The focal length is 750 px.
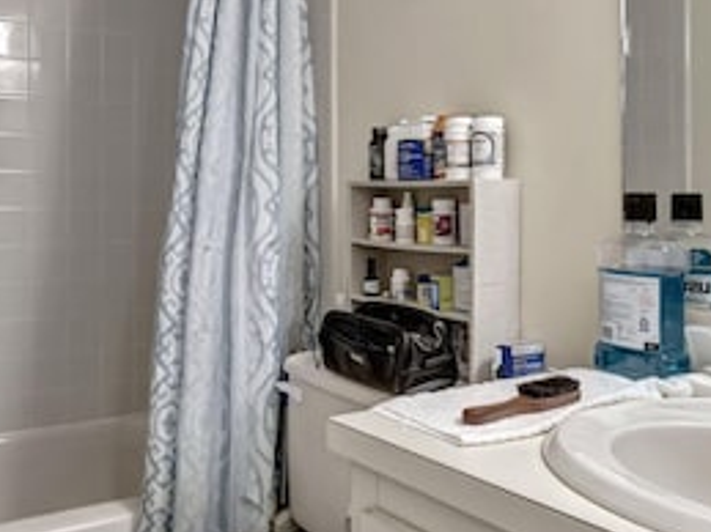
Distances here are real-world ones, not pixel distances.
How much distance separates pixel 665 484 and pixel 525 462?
9.3 inches

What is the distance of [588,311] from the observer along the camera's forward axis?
134 centimetres

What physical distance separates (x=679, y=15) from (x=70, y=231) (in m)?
1.82

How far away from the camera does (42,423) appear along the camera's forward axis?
7.54 feet

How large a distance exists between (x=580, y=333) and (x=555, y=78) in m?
0.44

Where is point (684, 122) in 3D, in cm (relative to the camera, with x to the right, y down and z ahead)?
(49, -23, 121)

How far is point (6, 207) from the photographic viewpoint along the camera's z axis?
2190 millimetres

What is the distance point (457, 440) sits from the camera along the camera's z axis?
2.93 feet

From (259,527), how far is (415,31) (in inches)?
44.9

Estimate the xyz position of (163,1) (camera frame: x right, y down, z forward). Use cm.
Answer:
(-65, -89, 241)

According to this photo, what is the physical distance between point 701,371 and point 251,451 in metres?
0.95

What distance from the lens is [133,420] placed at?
7.93ft

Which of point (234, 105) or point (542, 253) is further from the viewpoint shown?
point (234, 105)

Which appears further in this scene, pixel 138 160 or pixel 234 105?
pixel 138 160

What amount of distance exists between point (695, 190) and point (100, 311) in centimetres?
181

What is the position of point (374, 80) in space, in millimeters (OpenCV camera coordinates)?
(37, -432, 1732)

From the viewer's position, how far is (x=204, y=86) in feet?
5.81

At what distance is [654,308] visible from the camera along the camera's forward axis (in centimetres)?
116

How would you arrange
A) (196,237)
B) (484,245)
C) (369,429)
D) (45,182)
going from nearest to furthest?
(369,429)
(484,245)
(196,237)
(45,182)

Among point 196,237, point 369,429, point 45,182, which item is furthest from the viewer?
point 45,182

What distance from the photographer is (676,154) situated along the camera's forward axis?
122 cm

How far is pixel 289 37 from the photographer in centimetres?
179

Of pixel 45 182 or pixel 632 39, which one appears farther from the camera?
pixel 45 182
